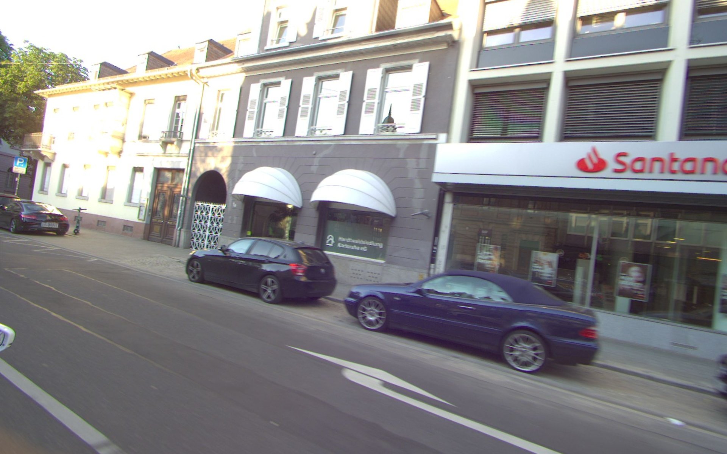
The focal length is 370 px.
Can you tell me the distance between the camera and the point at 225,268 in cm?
907

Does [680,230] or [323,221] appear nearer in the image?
[680,230]

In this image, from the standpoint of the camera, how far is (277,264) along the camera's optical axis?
8284 mm

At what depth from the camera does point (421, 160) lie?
12.0 meters

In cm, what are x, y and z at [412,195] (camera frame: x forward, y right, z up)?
(1204, 152, 131)

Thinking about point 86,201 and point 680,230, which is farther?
point 86,201

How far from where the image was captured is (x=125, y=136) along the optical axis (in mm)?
20856

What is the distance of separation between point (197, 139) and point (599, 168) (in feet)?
53.9

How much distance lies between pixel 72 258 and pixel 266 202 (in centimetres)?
671

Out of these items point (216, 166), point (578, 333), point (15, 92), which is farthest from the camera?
point (15, 92)

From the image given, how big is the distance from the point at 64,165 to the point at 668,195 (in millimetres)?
30658

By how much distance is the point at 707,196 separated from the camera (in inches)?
318

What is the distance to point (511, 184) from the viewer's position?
951 centimetres

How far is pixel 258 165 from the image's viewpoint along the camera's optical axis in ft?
50.9

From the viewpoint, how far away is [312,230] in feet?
45.5

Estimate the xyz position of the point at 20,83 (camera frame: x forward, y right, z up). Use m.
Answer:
(26.77, -24.69, 10.58)

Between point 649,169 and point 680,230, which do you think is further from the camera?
point 680,230

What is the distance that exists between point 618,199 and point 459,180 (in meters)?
3.88

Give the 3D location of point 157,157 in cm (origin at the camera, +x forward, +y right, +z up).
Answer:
(1912, -1063, 390)

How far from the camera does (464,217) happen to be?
1262 centimetres

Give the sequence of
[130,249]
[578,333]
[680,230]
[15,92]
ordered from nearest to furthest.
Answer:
[578,333], [680,230], [130,249], [15,92]

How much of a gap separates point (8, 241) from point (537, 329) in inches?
661

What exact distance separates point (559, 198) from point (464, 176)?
2.55 metres
